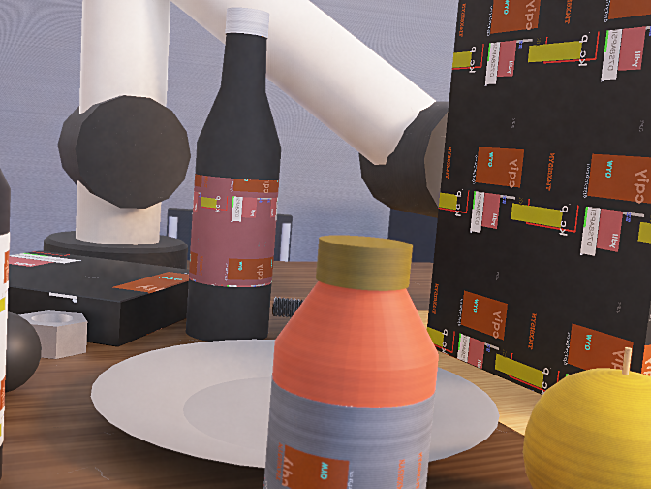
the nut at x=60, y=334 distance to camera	19.0in
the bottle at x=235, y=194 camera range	21.2in
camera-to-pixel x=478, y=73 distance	20.9in
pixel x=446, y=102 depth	26.3in
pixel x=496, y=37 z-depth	20.3in
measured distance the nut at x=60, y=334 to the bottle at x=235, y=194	5.7in
